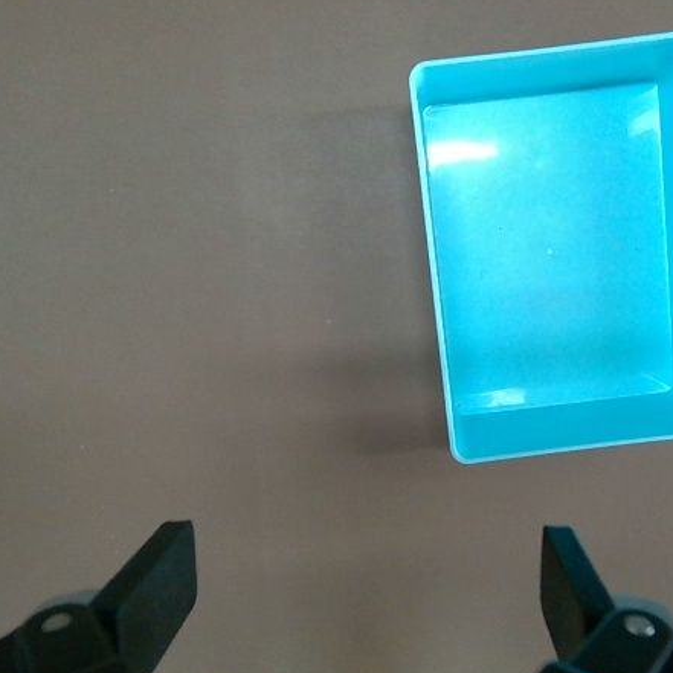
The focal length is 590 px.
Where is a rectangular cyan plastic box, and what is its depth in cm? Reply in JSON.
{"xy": [577, 170], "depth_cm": 54.7}
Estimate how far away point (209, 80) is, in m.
0.538
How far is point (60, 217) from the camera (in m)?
0.555
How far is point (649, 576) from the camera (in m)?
0.605
